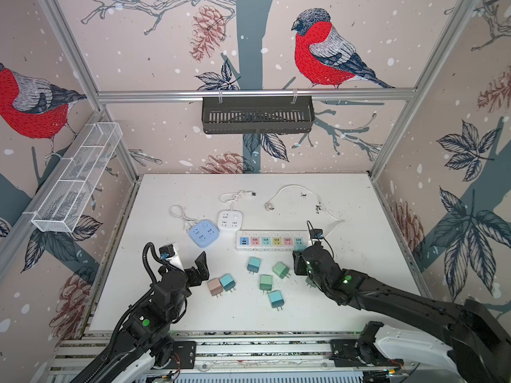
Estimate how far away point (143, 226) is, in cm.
104.8
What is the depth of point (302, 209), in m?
1.102
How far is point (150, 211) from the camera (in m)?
1.130
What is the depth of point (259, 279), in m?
0.890
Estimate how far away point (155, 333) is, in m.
0.561
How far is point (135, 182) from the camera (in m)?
1.268
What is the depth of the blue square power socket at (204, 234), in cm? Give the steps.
Opposite edges: (194, 243), (213, 224)
Physical size ≈ 10.4 cm
Size in pixels = sqrt((213 - 194)^2 + (243 - 224)^2) = 27 px
Focal length ≈ 250 px
Distance from the camera = focal length * physical size / size in pixels = 250 * 10.4 / 27 = 96.3 cm
